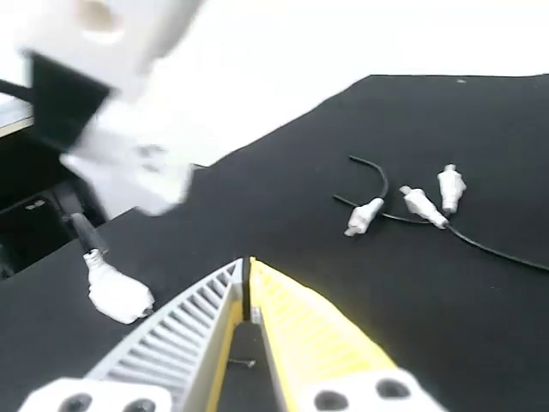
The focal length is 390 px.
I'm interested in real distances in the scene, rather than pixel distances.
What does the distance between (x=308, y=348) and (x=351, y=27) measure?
31.83 inches

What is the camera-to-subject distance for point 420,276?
0.948 ft

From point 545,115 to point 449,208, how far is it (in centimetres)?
22.5

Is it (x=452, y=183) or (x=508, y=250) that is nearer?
(x=508, y=250)

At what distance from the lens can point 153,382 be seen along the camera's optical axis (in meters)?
0.078

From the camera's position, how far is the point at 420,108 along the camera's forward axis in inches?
21.70

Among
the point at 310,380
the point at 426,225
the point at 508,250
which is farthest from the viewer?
the point at 426,225

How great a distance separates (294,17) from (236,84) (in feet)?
0.888

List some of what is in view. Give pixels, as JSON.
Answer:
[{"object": "cord", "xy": [116, 294]}]

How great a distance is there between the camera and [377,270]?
30.4cm

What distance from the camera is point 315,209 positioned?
396 millimetres

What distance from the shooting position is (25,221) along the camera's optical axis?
1355mm

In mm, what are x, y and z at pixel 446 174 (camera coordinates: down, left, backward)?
(-26, -174, -375)

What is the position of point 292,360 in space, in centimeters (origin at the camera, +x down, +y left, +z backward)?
(3.5, -0.6, -8.6)

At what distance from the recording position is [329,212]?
1.260ft

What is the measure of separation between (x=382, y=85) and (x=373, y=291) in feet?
1.572

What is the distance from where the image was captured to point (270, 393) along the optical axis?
237 millimetres

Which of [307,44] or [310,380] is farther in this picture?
[307,44]
